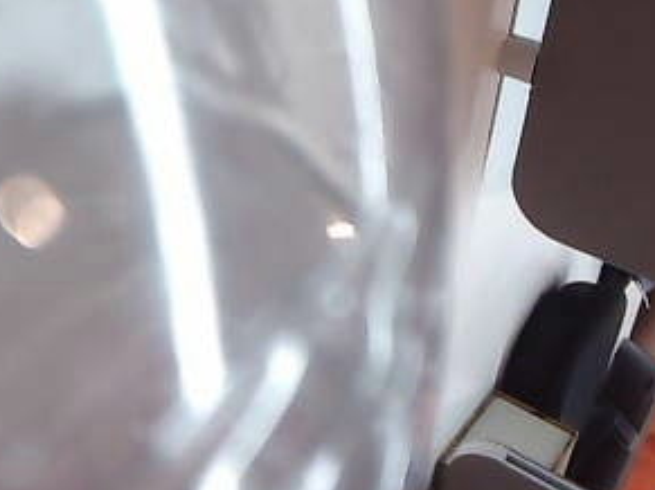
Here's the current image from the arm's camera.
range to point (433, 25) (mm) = 473
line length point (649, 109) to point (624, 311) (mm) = 444
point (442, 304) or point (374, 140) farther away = point (442, 304)
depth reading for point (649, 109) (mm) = 531
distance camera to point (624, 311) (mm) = 946
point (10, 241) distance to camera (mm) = 258
